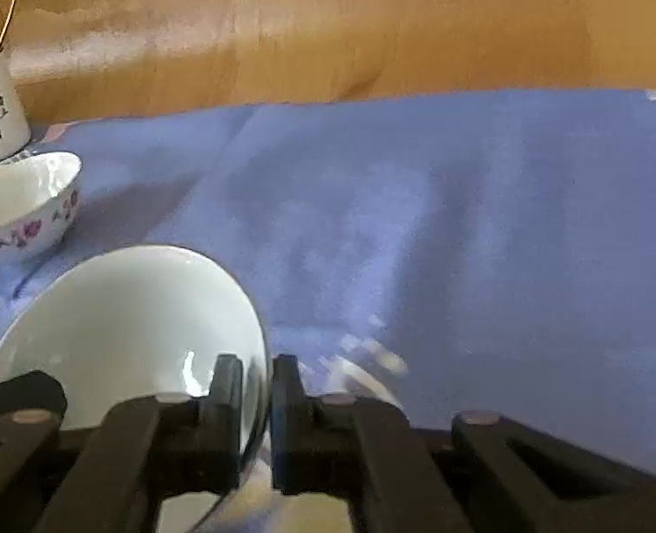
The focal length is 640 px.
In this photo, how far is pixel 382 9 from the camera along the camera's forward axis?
43.2cm

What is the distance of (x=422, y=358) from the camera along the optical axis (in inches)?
8.16

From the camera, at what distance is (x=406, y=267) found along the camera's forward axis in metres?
0.246

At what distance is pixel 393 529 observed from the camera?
65 mm

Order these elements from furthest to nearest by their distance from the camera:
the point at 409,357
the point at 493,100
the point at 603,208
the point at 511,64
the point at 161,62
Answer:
the point at 161,62
the point at 511,64
the point at 493,100
the point at 603,208
the point at 409,357

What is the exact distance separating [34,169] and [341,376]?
0.767ft

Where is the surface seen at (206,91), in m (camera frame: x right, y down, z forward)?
(-0.093, -0.134, 0.481)

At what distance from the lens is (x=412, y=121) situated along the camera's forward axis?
1.190 ft

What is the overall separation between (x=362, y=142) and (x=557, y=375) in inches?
7.71

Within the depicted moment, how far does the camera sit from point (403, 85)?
423 millimetres

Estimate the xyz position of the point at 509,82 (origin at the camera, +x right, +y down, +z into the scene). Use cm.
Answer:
(12.1, -11.8, 40.3)

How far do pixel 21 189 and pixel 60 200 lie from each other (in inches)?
2.33

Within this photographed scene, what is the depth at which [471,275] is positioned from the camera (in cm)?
24.1

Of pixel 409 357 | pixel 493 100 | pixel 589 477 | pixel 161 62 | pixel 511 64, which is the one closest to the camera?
pixel 589 477

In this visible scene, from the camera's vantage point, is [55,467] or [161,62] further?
[161,62]

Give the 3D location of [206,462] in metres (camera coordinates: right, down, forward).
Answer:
(-0.017, 0.028, 0.088)

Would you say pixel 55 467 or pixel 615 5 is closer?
pixel 55 467

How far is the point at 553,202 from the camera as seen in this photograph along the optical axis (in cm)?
27.0

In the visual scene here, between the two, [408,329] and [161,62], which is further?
[161,62]

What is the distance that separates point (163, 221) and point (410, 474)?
271 mm

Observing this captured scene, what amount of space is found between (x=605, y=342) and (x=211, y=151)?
0.265 meters

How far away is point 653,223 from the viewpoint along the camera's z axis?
243 mm

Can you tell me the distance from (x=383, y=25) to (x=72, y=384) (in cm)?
35.7
